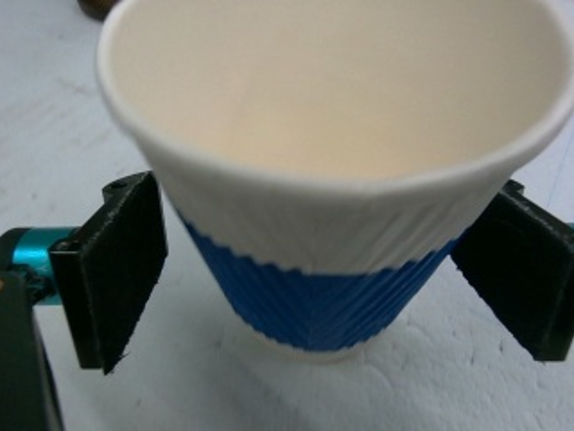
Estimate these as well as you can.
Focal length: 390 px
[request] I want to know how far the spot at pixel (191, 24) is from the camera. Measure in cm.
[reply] 8.5 centimetres
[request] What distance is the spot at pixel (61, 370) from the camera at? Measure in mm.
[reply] 120 millimetres
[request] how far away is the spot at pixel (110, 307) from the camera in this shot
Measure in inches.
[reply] 3.0 inches
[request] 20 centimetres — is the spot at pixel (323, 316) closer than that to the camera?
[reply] Yep
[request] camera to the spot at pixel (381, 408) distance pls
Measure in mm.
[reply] 111 millimetres
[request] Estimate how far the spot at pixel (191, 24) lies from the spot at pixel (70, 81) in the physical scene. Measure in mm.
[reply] 178 millimetres
